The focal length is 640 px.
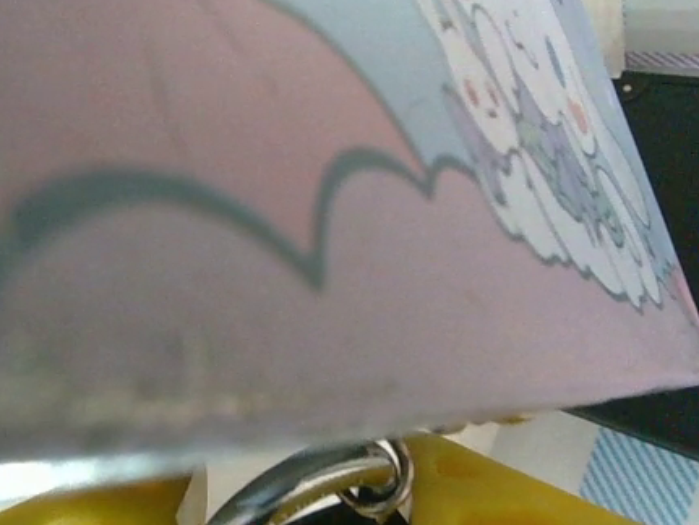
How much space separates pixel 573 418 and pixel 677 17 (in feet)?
1.377

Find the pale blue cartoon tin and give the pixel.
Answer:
[263, 91]

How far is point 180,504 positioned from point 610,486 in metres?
0.650

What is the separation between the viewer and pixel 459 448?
0.088 metres

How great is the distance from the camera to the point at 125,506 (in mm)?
70

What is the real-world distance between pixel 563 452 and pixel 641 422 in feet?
0.606

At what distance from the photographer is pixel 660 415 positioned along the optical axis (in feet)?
1.593

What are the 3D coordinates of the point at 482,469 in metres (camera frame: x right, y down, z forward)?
(0.016, 0.026, 0.082)

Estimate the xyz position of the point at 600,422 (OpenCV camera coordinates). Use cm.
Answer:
(19.4, 12.4, 52.0)

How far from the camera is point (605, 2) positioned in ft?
1.863

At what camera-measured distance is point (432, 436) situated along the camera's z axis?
0.293ft

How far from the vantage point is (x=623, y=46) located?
0.669m

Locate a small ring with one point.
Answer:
(385, 472)

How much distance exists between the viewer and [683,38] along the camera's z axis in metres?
0.689

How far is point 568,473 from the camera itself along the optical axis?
0.652m
